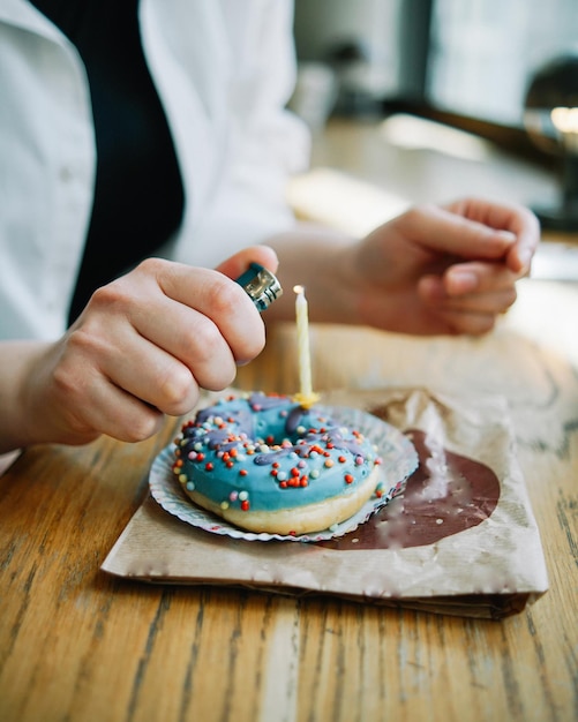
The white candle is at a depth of 459 millimetres.
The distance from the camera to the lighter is 438 millimetres.
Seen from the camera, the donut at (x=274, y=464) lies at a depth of 428 millimetres.
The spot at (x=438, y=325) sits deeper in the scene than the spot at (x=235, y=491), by 180 millimetres.
